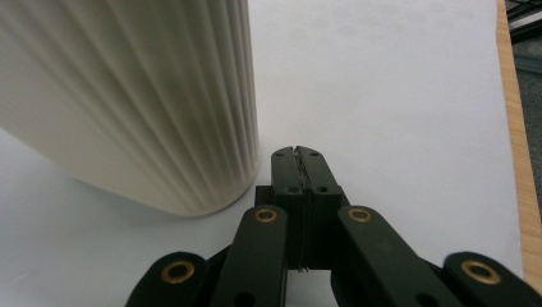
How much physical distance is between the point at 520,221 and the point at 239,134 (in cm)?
12.0

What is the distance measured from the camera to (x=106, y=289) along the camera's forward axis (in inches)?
4.09

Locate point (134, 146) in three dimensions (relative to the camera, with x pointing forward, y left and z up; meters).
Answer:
(0.071, 0.035, 0.002)

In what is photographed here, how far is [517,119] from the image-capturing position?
0.14 meters

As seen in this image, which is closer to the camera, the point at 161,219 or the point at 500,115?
the point at 161,219

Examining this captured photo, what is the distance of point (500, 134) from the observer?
132 mm

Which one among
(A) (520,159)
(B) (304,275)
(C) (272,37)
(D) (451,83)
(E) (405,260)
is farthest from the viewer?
(C) (272,37)

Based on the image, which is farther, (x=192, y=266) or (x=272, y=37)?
(x=272, y=37)

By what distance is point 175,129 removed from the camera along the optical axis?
2.69 inches

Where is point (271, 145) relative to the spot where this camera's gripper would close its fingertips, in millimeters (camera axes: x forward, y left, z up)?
(21, 8, 12)

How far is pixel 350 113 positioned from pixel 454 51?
80 mm

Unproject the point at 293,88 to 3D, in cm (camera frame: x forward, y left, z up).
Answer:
(15.0, -1.3, 3.5)

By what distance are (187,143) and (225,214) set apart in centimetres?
5.1

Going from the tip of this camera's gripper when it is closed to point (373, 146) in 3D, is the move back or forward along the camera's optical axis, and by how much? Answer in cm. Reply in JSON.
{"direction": "forward", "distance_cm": 1.9}

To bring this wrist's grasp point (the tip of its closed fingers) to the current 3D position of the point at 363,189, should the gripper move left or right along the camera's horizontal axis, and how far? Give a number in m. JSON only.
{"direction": "right", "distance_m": 0.032}

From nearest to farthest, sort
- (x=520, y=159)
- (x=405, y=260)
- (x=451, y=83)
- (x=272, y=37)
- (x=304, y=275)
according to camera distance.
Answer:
1. (x=405, y=260)
2. (x=304, y=275)
3. (x=520, y=159)
4. (x=451, y=83)
5. (x=272, y=37)

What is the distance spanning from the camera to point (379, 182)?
0.402 ft

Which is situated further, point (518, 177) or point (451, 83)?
point (451, 83)

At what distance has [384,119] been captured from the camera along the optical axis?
5.47 inches

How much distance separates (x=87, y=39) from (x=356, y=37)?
0.16m

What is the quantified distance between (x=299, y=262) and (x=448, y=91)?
127mm

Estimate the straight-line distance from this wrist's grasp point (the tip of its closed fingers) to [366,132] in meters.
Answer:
0.05

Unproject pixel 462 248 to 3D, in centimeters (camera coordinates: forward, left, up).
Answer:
(10.8, -7.5, -3.7)

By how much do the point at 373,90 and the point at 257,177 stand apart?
83 millimetres

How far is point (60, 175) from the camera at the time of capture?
12.7 centimetres

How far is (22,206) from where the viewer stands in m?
0.12

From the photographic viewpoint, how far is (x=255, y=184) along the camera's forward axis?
0.11 metres
